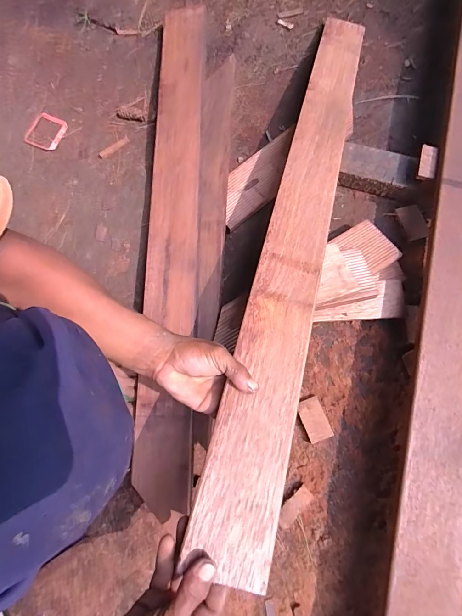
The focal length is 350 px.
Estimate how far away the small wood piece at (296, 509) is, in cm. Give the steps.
Endpoints: (309, 490), (279, 525)
Real size ~ 6.8 cm
Apparent size = sqrt((309 - 279)**2 + (525 - 490)**2) = 46 px
Distance = focal length * real size / apparent size = 350 * 6.8 / 46 = 51.7 cm
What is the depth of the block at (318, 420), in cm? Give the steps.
Endpoints: (304, 399), (323, 440)
Real size ~ 7.1 cm
Apparent size = sqrt((323 - 304)**2 + (440 - 399)**2) = 45 px
Distance = focal length * real size / apparent size = 350 * 7.1 / 45 = 55.2 cm
